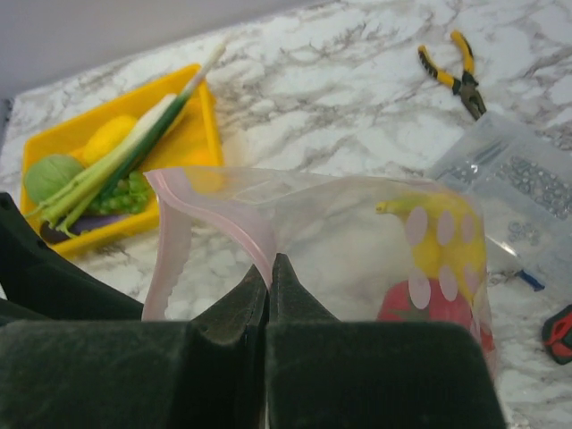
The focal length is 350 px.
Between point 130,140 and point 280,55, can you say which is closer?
point 130,140

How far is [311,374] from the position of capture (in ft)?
0.10

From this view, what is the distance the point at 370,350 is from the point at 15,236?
23.3cm

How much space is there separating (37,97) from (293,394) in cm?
98.0

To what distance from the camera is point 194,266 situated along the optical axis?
1.737 feet

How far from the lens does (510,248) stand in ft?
1.22

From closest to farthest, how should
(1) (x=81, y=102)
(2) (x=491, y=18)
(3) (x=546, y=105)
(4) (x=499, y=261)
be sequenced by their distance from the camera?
(4) (x=499, y=261), (3) (x=546, y=105), (2) (x=491, y=18), (1) (x=81, y=102)

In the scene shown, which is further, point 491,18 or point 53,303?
point 491,18

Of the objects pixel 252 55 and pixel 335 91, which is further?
pixel 252 55

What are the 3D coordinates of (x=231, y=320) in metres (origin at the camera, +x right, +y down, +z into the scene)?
(-0.013, 0.024, 0.082)

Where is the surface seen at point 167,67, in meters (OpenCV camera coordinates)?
(-0.236, -0.291, 0.682)

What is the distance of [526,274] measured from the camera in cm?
36.3

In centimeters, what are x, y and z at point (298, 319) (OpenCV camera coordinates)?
(0.2, 2.4, 8.2)

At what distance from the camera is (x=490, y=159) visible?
0.41 m

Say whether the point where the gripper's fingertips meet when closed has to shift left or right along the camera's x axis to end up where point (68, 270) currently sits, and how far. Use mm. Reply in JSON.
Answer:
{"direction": "left", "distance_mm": 124}

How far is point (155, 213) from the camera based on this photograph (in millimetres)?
510

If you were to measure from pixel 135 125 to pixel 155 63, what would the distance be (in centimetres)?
19.3

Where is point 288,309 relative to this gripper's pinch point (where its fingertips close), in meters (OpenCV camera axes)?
(0.006, 0.004, -0.061)

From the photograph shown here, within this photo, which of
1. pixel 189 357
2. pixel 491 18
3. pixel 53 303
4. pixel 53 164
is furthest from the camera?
pixel 53 164

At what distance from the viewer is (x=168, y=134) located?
62.1 centimetres

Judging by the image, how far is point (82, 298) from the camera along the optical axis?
20.4 centimetres

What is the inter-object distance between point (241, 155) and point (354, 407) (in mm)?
554

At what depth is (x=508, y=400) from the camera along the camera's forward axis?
0.37 metres

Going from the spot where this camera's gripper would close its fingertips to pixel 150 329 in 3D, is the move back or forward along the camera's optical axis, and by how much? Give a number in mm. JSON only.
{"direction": "back", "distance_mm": 115}

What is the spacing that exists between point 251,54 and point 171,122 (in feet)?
0.65

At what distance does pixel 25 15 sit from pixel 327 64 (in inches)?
22.06

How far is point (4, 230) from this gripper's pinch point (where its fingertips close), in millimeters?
162
